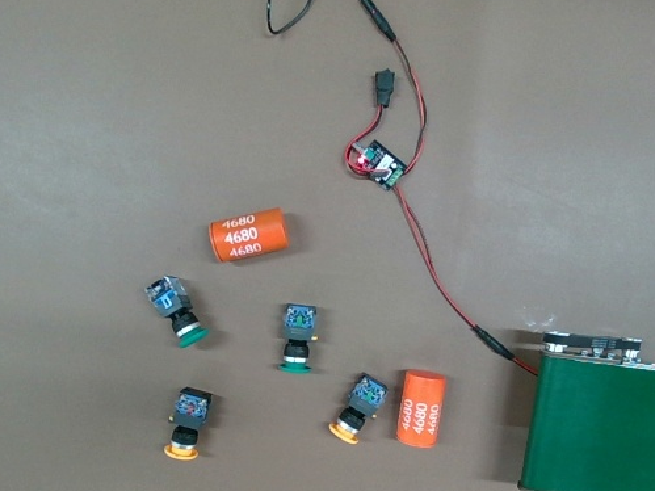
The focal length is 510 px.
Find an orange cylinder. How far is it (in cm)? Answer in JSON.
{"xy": [257, 233], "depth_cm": 55.0}
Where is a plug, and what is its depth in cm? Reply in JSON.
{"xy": [385, 78], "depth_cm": 55.8}
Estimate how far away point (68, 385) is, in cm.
60.8
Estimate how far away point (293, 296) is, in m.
0.60
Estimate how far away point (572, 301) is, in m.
0.60
